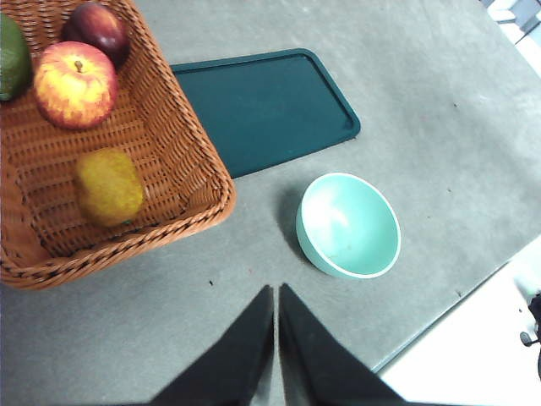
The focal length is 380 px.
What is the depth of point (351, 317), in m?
0.419
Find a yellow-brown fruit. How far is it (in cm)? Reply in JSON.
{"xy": [108, 187], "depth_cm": 32.0}
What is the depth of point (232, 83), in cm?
50.0
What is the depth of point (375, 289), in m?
0.448
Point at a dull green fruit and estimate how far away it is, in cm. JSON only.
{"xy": [13, 57], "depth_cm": 33.7}
